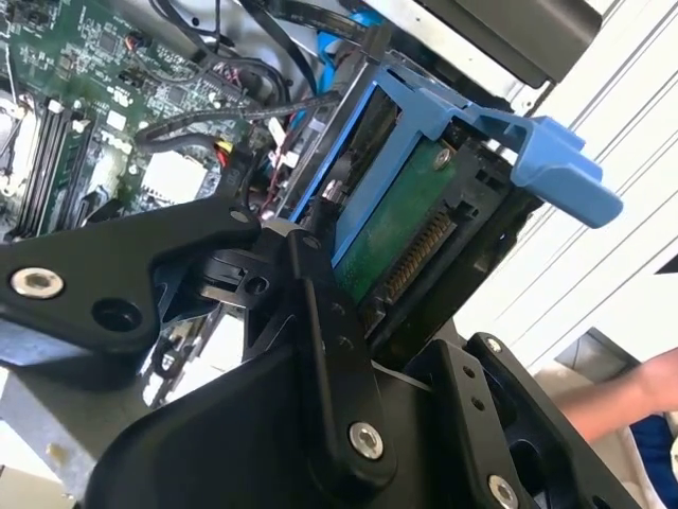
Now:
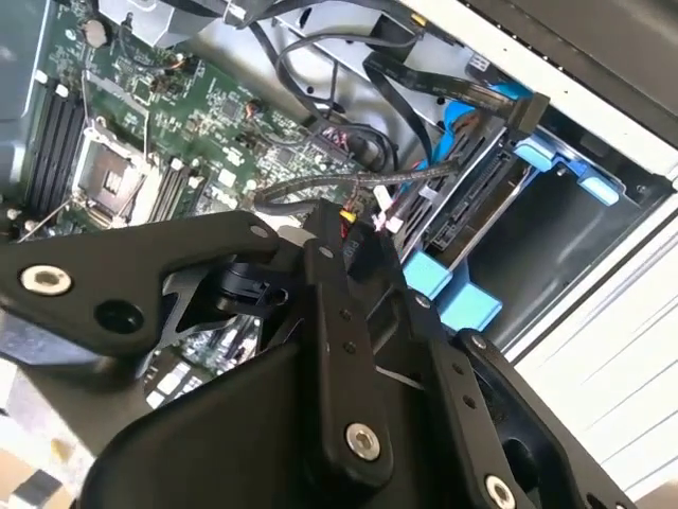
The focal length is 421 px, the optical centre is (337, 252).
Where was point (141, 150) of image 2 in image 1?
[8, 91]
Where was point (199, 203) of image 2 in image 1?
[89, 149]
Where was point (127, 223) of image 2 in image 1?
[9, 178]
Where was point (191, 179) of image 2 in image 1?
[75, 123]
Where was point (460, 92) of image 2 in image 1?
[316, 20]
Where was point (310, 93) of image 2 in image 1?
[196, 25]
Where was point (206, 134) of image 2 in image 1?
[84, 71]
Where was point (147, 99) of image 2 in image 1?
[6, 30]
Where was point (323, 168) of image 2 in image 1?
[218, 106]
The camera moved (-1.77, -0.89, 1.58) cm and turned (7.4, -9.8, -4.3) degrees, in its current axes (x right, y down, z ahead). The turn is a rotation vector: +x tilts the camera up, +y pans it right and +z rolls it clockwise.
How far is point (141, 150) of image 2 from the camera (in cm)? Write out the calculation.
In image 1: (8, 91)
Lens distortion: small
Without the rotation = (8, 91) rotated by (-7.4, 9.8, 4.3) degrees = (130, 146)
Shift in x = 130 - 141 = -11 px
Pixels from centre = 130 - 337 = -207 px
Depth = (focal length × move right - pixels from centre × move ahead) / shift = (421 × (-1.77) - (-207) × 1.58) / (-11) = (-745.17 - (-327.06)) / (-11) = -418.11 / (-11) = 38.0 cm
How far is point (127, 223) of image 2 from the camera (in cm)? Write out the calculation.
In image 1: (9, 178)
Lens distortion: small
Without the rotation = (9, 178) rotated by (-7.4, 9.8, 4.3) degrees = (120, 219)
Shift in x = 120 - 127 = -7 px, too small to triangulate
Estimated depth ≈ 40.9 cm
